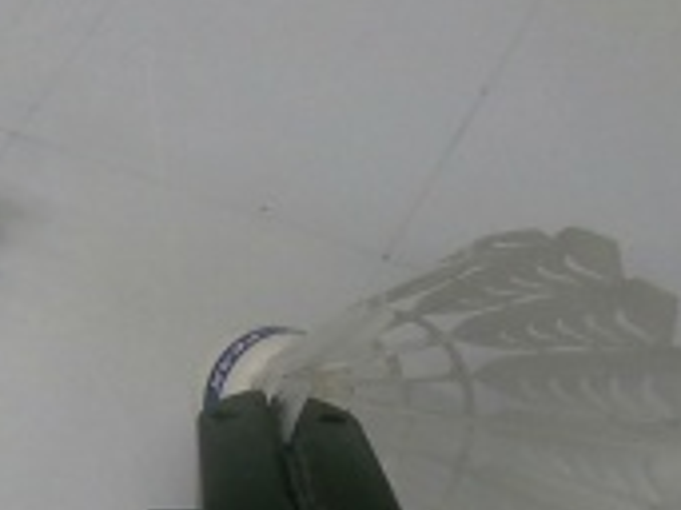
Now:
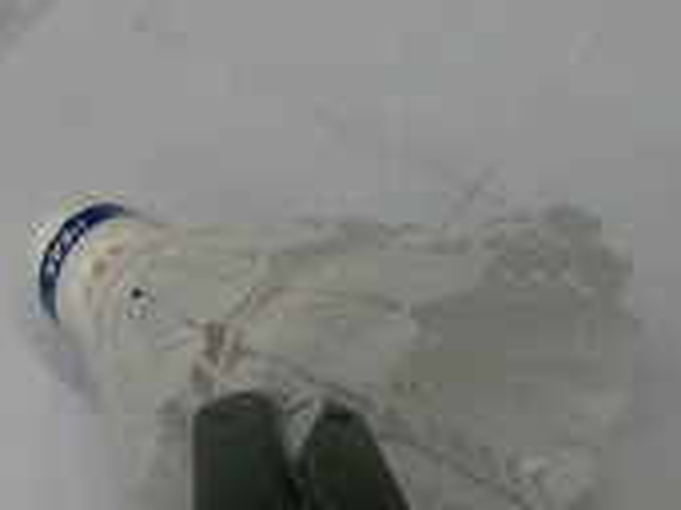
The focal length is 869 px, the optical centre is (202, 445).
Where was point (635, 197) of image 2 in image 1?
[100, 119]
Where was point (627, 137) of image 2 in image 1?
[99, 85]
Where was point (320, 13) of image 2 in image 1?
out of view
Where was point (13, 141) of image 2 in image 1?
out of view
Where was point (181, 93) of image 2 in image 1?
out of view
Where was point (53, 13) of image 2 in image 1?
out of view
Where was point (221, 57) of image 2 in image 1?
out of view
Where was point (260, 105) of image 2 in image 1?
out of view
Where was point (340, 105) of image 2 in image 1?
out of view
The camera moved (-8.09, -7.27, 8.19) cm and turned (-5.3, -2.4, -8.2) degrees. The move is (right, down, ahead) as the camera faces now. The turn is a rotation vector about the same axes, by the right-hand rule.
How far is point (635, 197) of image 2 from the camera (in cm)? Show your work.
Same point in image 1: (100, 119)
Lens distortion: small
Corrected for the turn = (100, 119) rotated by (5.3, 2.4, 8.2) degrees = (188, 16)
Disparity in x = 188 - 635 = -447 px
Pixels from centre = 188 - 202 = -14 px
Depth = (focal length × move right - pixels from centre × move ahead) / disparity = (869 × (-8.09) - (-14) × 8.19) / (-447) = (-7030.21 - (-114.66)) / (-447) = -6915.55 / (-447) = 15.5 cm
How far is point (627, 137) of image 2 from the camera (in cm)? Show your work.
Same point in image 1: (99, 85)
Lens distortion: small
Corrected for the turn = (99, 85) rotated by (5.3, 2.4, 8.2) degrees = (192, -21)
Disparity in x = 192 - 627 = -435 px
Pixels from centre = 192 - 202 = -10 px
Depth = (focal length × move right - pixels from centre × move ahead) / disparity = (869 × (-8.09) - (-10) × 8.19) / (-435) = (-7030.21 - (-81.9)) / (-435) = -6948.31 / (-435) = 16.0 cm
